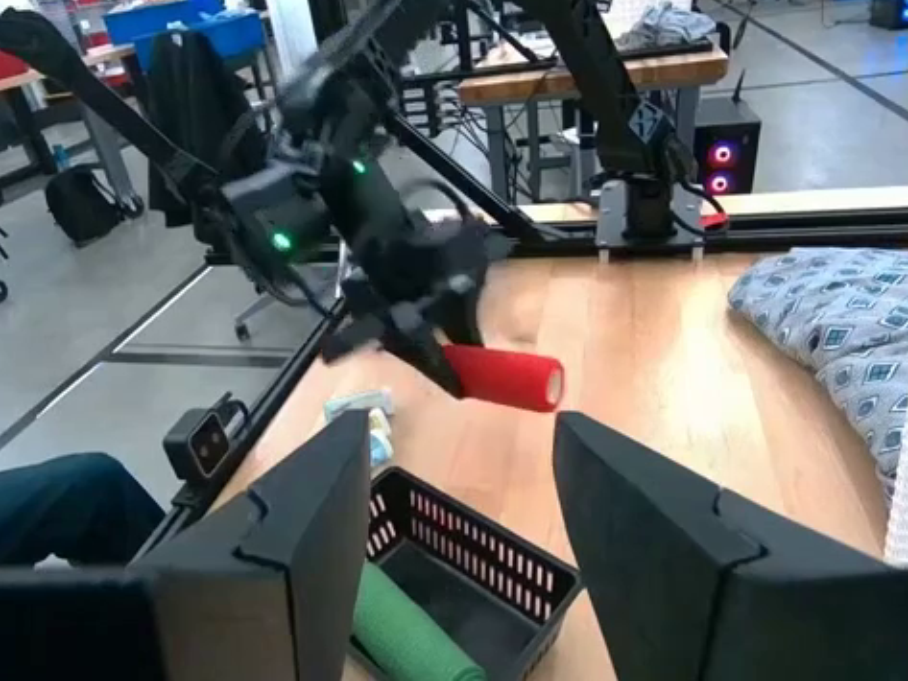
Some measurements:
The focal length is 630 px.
Q1. Is the green roll located at (411, 649) located on the left relative to the gripper in this image? Write 1 for yes and 0 for no.
A1. 1

Q2. Guess how far the red roll located at (515, 380) is from the lens. (Unit: inches)
A2. approx. 18.2 inches

Q3. Right or left: which way to slide the gripper toward the red roll located at (515, 380)?
A3. right

Q4. In its own camera frame, must the tool tip rise or drop to point straight at the green roll located at (411, 649)?
A4. down

